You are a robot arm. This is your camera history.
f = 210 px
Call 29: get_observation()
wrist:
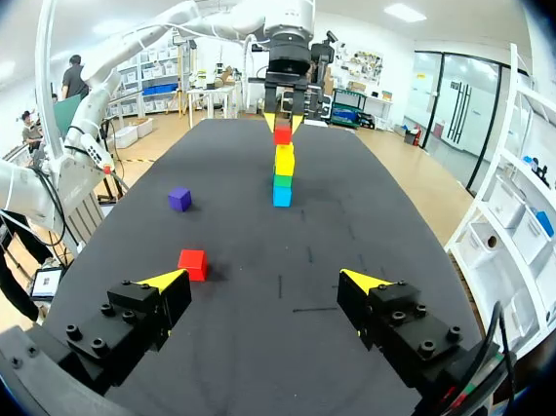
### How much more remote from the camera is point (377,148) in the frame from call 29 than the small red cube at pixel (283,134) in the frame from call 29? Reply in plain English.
Subtracting the depth of the small red cube at pixel (283,134) in the frame from call 29 from that of point (377,148) in the frame from call 29 gives 265.4 cm.

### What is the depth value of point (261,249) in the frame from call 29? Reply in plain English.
Point (261,249) in the frame from call 29 appears at a camera distance of 30.0 cm.

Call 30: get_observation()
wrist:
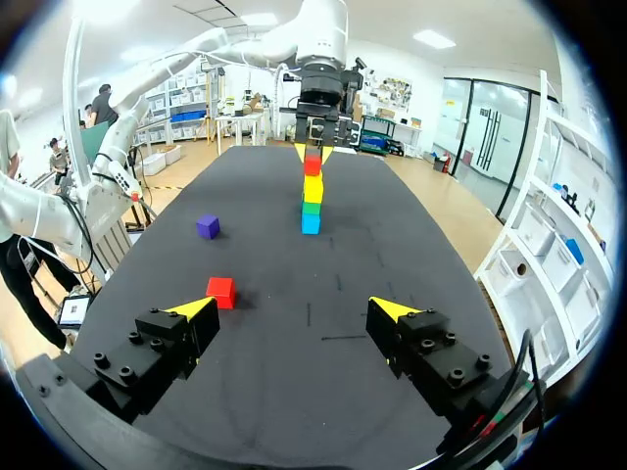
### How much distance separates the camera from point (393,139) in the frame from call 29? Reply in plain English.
From the lens, point (393,139) in the frame from call 29 is about 365.6 cm away.

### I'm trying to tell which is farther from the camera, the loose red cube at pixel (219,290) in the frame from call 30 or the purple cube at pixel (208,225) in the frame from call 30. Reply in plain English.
Seen from the camera, of the loose red cube at pixel (219,290) in the frame from call 30 and the purple cube at pixel (208,225) in the frame from call 30 the further one is the purple cube.

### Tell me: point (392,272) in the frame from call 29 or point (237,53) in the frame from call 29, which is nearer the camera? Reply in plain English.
Between point (237,53) in the frame from call 29 and point (392,272) in the frame from call 29, the nearer to the camera turns out to be point (392,272) in the frame from call 29.

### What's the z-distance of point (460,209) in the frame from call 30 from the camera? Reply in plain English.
The camera sees point (460,209) in the frame from call 30 at a depth of 227.5 cm.

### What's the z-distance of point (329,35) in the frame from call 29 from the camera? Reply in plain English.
Seen from the camera, point (329,35) in the frame from call 29 lies at a depth of 186.4 cm.

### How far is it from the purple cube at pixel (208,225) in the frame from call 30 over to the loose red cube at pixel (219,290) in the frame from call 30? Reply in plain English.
A string stretched from the purple cube at pixel (208,225) in the frame from call 30 to the loose red cube at pixel (219,290) in the frame from call 30 would measure 14.1 cm.

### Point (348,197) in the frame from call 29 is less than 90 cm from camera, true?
Yes.

